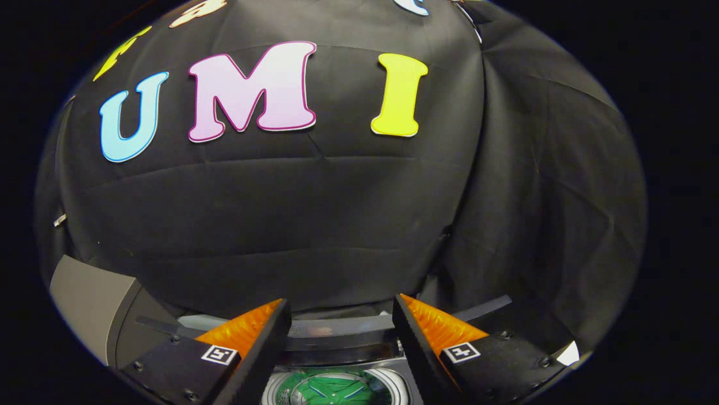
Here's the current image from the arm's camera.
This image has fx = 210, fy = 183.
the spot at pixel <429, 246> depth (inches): 33
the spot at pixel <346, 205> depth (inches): 27
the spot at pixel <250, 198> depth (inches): 23
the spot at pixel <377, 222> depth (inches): 29
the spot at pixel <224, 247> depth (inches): 24
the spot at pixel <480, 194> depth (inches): 28
